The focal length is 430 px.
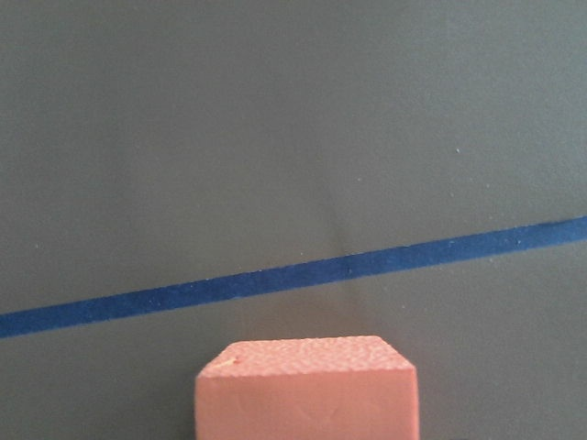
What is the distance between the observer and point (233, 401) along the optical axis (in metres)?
0.11

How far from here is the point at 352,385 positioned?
4.37 inches

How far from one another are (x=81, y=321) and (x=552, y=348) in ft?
0.62

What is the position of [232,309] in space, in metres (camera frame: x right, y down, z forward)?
(-0.025, 0.036, 0.173)

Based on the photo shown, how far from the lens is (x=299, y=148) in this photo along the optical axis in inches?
7.15

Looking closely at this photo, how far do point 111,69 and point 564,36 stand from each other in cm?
19.9

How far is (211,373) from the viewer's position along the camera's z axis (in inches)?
4.55

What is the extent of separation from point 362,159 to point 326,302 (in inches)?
2.42

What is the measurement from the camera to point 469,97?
181mm

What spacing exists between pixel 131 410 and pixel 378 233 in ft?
0.40

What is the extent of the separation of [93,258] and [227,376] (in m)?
0.10

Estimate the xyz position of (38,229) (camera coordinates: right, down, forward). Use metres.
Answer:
(-0.109, 0.003, 0.182)

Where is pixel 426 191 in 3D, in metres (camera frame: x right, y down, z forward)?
(0.055, -0.013, 0.176)

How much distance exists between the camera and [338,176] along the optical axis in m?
0.18

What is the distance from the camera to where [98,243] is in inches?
7.08

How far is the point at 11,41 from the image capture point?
0.19m

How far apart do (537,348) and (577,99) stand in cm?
10.5

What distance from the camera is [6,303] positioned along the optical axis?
0.18m
